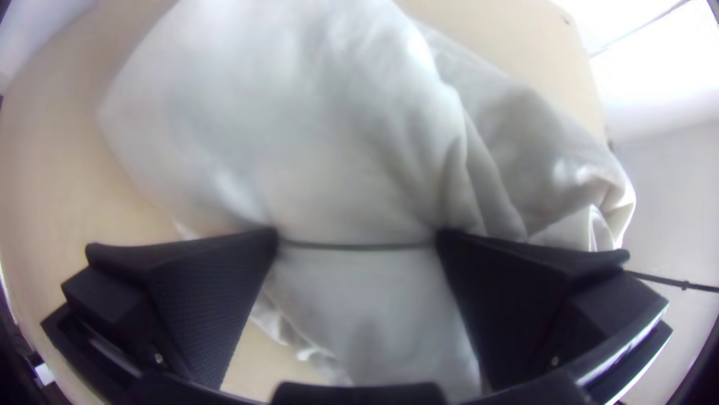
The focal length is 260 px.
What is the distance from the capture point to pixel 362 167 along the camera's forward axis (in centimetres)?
9.9

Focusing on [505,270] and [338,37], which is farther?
[338,37]

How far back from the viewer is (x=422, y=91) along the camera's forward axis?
0.10 metres

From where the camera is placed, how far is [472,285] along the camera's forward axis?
0.08 m

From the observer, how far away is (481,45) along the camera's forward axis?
0.385 feet

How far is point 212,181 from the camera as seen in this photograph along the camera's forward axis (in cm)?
9.4

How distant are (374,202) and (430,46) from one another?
0.245 feet

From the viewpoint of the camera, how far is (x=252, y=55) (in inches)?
3.76

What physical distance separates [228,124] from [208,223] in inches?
1.69

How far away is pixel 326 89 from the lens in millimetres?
98

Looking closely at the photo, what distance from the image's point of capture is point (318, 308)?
3.73 inches

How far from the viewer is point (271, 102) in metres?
0.10

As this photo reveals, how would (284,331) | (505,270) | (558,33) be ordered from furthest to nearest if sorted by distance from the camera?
(558,33) > (284,331) > (505,270)

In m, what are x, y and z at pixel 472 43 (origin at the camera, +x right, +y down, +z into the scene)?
(0.061, -0.069, 0.117)

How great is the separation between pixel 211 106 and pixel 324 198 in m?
0.06

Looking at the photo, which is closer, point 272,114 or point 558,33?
point 272,114

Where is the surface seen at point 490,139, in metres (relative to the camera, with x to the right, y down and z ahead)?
(0.059, -0.015, 0.105)

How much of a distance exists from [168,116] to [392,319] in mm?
134

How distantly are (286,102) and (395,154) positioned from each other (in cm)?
4.8

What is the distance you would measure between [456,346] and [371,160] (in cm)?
9.6

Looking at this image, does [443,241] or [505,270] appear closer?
[505,270]

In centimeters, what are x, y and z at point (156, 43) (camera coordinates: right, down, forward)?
(-11.1, -7.0, 9.3)

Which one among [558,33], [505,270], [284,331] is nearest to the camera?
[505,270]
